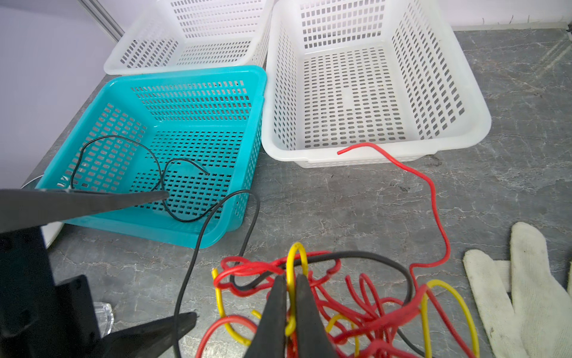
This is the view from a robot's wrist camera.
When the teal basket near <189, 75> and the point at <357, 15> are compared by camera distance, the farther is the point at <357, 15>.
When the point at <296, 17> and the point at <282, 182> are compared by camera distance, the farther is the point at <296, 17>.
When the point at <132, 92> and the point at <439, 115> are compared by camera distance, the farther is the point at <132, 92>.
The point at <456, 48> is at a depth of 26.2 centimeters.
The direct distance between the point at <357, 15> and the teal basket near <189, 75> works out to 34.5 centimeters.
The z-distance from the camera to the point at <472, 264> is 24.9 centimeters.
